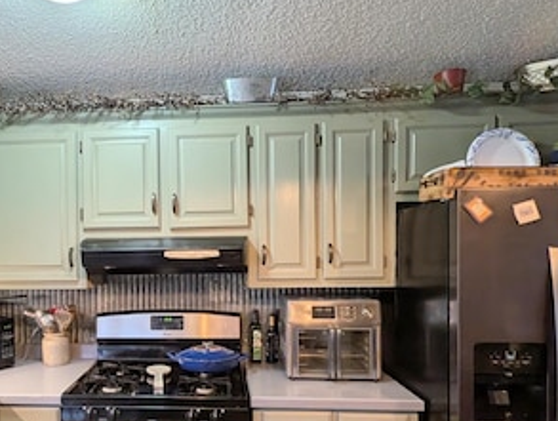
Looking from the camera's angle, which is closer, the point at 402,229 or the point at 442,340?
the point at 442,340

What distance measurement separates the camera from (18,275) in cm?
229

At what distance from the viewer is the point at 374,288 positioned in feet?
8.94

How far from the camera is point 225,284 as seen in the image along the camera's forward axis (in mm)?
2687

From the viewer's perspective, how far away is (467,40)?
2.28m

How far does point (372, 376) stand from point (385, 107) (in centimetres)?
128

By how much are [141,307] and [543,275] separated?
5.95ft

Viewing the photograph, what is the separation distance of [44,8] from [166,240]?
44.9 inches

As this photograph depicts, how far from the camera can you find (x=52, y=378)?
2096 millimetres

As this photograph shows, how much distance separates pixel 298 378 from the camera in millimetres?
2299

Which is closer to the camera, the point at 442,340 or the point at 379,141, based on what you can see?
the point at 442,340

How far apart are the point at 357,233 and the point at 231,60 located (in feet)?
3.33

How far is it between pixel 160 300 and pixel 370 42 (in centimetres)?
160

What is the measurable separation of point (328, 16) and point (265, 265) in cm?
114

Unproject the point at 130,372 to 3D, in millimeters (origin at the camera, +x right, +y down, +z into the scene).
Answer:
(-726, 791, 2217)

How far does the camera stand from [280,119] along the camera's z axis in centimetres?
252

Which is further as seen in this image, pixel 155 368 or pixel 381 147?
pixel 381 147

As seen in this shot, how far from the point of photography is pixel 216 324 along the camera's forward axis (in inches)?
99.3

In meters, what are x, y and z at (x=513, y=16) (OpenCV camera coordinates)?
(0.82, -0.69, 2.11)

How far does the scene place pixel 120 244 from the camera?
2.29 m

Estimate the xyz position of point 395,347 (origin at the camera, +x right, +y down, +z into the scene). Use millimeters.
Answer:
(533, 682, 2490)
